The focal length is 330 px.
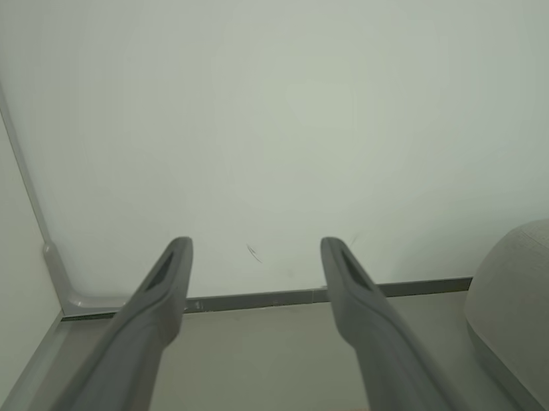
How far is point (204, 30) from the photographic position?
67.4 centimetres

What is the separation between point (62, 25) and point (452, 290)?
3.986 ft

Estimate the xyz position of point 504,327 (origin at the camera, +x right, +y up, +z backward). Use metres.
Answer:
(0.439, -0.234, -0.602)

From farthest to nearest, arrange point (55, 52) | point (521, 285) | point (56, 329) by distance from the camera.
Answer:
1. point (56, 329)
2. point (55, 52)
3. point (521, 285)

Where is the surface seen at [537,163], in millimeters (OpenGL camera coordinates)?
(695, 112, -858)

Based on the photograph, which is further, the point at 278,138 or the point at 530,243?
the point at 278,138

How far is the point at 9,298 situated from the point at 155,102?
1.675 feet

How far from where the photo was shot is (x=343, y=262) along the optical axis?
92 millimetres

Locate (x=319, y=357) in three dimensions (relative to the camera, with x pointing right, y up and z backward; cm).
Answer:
(11.0, -36.9, -76.2)

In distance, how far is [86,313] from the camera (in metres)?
0.80

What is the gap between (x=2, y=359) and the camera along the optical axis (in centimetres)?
56.7

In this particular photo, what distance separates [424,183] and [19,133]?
0.98m

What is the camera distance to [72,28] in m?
0.65

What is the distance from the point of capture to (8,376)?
1.876ft

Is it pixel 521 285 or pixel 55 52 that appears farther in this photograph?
pixel 55 52

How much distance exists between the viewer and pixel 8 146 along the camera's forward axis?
678 mm

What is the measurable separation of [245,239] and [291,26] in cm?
50.5

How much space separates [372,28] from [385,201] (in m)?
0.41

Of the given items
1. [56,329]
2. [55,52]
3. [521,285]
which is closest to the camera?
[521,285]

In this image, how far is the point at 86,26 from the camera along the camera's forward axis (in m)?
0.65

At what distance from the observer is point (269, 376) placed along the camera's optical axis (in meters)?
0.71

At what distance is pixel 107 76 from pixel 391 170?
692 millimetres

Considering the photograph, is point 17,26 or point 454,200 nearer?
point 17,26
